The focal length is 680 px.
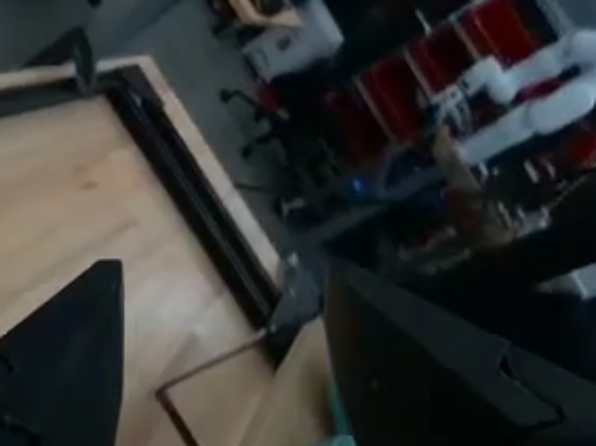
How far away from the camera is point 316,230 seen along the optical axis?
3286 millimetres

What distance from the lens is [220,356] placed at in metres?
0.661

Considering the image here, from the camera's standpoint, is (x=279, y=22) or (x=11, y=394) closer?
(x=11, y=394)

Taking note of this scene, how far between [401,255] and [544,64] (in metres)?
1.228

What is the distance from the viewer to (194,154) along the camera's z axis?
851 mm

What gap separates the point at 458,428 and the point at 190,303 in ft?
1.976

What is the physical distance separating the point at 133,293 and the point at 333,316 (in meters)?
0.503

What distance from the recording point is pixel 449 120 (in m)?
2.514

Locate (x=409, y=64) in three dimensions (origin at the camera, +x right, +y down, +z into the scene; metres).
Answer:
(0.635, -0.939, 4.161)

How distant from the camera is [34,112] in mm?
573

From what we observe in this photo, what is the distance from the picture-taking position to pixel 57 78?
0.615 metres

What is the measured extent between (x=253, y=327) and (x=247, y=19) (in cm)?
132.5

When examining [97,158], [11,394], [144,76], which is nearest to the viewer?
[11,394]

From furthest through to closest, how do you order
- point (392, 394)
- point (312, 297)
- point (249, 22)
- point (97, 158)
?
point (249, 22), point (312, 297), point (97, 158), point (392, 394)

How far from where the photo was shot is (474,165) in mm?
2487

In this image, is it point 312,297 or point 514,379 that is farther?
point 312,297

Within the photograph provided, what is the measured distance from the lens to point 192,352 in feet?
2.034

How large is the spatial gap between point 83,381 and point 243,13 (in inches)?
75.09

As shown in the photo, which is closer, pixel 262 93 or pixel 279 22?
pixel 279 22

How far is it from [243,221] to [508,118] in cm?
172.4

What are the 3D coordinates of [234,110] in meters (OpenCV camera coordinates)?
(-0.373, -0.654, 3.946)

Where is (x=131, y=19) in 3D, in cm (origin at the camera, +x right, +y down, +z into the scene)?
(-61.0, -74.9, 241.6)

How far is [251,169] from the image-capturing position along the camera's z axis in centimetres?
369.2
